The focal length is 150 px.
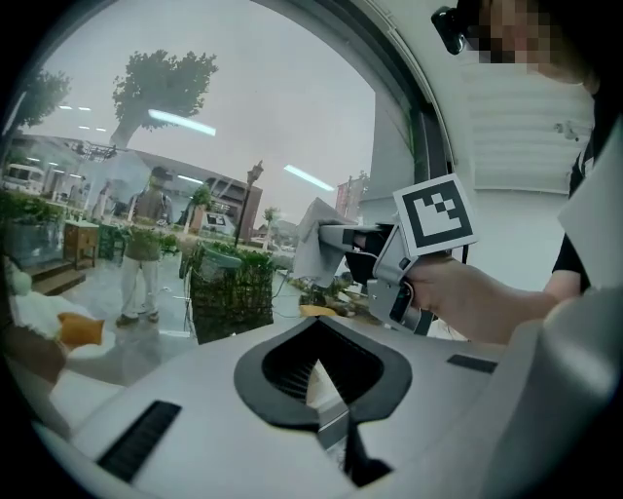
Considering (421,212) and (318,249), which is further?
(318,249)

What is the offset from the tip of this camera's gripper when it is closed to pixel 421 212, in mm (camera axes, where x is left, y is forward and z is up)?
(-87, 2, 83)

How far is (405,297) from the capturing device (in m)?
0.147

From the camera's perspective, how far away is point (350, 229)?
7.03 inches

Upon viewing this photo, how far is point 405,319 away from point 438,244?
10.2 cm

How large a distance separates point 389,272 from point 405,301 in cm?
5.0

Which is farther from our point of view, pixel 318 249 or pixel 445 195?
pixel 318 249

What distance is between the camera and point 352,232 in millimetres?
176

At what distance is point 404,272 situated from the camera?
0.125 m

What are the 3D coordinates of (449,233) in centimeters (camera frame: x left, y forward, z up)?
(-11.8, 10.1, 1.1)

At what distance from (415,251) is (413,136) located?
1.347m

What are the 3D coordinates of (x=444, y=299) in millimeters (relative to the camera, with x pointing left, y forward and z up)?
(-139, 120, -57)

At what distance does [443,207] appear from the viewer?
0.101 metres

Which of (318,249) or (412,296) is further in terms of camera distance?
(318,249)

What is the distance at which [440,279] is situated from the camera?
4.80 inches

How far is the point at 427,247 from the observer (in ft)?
0.359

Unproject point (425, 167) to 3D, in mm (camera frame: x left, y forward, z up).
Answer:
(-780, 802, 549)

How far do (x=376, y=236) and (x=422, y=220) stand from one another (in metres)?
0.055

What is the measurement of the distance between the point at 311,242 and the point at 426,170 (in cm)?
110.0

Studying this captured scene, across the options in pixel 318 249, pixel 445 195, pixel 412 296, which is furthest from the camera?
pixel 318 249

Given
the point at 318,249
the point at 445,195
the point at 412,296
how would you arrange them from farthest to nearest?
1. the point at 318,249
2. the point at 412,296
3. the point at 445,195

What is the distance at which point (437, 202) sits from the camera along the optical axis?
0.104m

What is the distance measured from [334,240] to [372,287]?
0.080 m

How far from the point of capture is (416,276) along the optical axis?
0.133 m

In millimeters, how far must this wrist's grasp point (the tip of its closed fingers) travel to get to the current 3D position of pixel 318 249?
127
